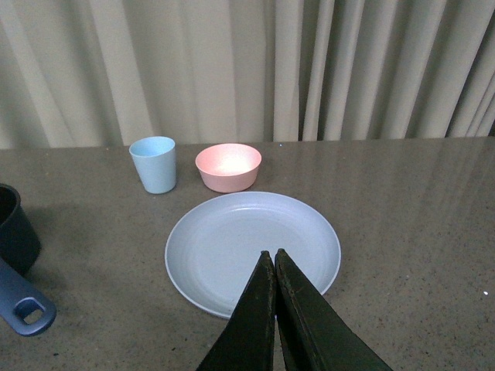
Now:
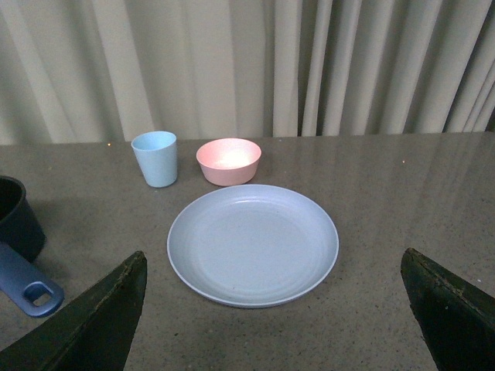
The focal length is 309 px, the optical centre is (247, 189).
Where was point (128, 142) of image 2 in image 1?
[127, 147]
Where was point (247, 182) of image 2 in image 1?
[246, 188]
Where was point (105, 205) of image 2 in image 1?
[102, 212]
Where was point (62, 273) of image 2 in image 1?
[57, 284]
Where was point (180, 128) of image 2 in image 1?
[180, 133]
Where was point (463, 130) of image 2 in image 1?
[466, 135]
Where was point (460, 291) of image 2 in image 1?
on the gripper
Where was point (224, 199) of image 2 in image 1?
[224, 207]
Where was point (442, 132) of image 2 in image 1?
[444, 137]
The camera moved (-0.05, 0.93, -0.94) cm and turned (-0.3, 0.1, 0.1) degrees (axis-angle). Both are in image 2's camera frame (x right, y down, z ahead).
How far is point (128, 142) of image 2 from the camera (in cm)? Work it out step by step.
Same point in image 1: (127, 147)
Lens distortion: small
Corrected for the turn = (127, 147) rotated by (0.3, -0.1, -0.1) degrees = (126, 146)
Shift in y = 146 - 142 = 4 px, too small to triangulate
Depth by eye ≈ 72.8 cm
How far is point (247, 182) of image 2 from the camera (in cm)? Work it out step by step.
Same point in image 1: (246, 188)
Lens distortion: small
Corrected for the turn = (246, 188) rotated by (0.3, -0.1, -0.1) degrees = (245, 186)
Shift in y = 186 - 182 = 4 px, too small to triangulate
Depth by eye ≈ 57.2 cm
